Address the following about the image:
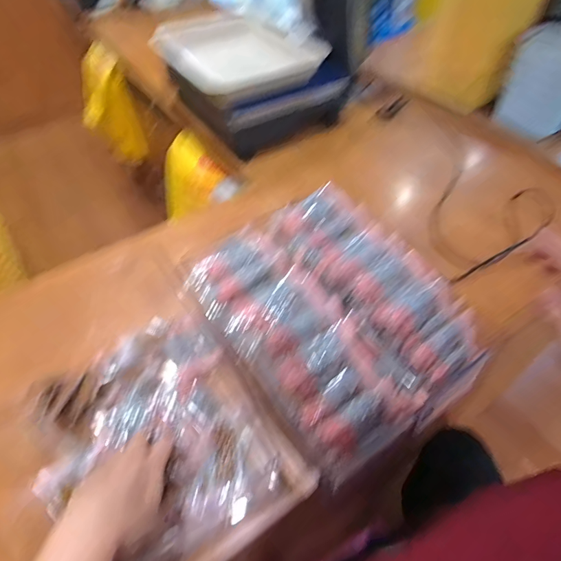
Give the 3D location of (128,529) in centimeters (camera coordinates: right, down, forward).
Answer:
(-12.1, 19.9, 31.3)

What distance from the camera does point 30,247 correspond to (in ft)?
5.618

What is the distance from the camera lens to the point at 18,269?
119.8 cm

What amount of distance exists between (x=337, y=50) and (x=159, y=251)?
0.589 m

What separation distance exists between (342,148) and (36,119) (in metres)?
2.194

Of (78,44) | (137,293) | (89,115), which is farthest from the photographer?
(78,44)

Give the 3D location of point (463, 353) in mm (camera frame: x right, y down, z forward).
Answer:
(178, 71, 381)

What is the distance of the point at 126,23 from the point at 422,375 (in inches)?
59.34

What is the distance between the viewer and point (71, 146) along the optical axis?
2284 millimetres

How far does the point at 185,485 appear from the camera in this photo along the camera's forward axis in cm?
40.8

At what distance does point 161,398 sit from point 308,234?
0.839ft

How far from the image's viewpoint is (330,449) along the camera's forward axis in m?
0.333

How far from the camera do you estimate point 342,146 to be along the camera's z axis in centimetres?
79.8

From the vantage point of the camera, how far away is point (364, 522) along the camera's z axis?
0.971 metres

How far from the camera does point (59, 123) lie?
2266mm

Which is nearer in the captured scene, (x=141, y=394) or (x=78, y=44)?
(x=141, y=394)

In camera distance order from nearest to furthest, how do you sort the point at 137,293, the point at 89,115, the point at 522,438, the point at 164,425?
the point at 164,425 → the point at 137,293 → the point at 522,438 → the point at 89,115

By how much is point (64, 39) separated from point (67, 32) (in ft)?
0.122

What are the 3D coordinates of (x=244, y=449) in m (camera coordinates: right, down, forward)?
(-0.040, 0.186, 0.431)

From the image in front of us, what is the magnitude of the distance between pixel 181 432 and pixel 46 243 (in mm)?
1654

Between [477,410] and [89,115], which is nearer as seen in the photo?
[477,410]

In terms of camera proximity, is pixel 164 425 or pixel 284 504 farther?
pixel 164 425

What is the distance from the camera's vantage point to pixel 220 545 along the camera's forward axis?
14.74 inches
